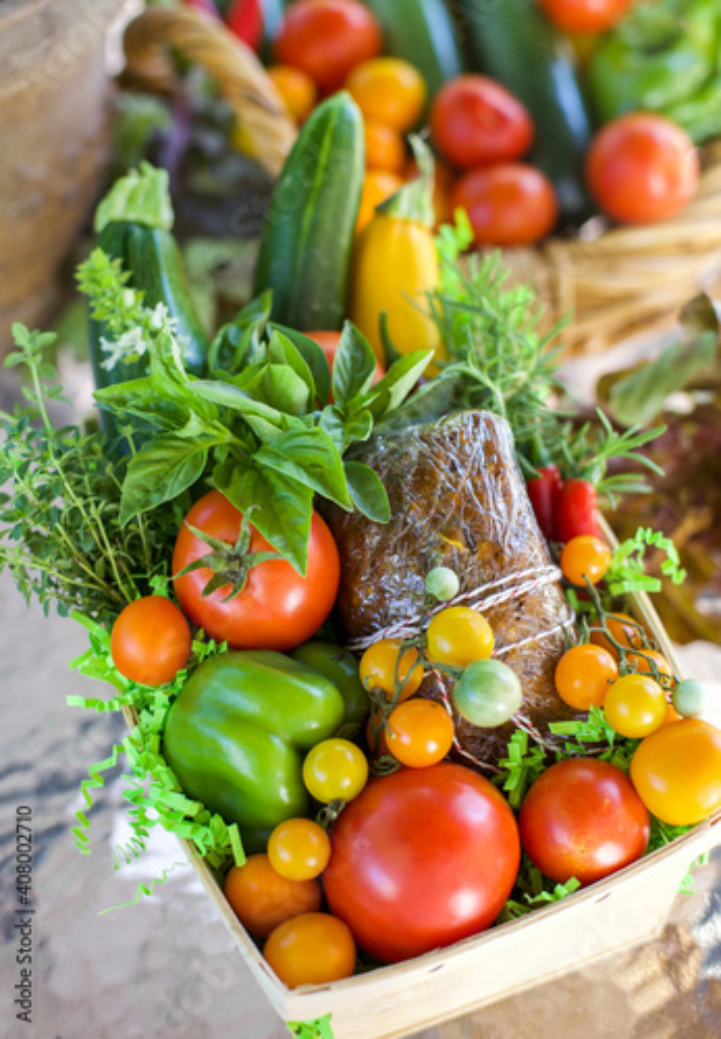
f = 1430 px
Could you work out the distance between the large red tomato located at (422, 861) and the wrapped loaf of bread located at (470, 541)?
About 13.9 centimeters.
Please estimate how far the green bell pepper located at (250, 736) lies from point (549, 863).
About 13.3 centimeters.
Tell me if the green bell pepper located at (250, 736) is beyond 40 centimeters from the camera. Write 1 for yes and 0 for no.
1
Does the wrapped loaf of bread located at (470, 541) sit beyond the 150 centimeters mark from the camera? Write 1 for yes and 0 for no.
0
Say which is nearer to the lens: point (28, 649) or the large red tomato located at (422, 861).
The large red tomato located at (422, 861).
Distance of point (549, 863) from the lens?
About 58.7 centimeters.
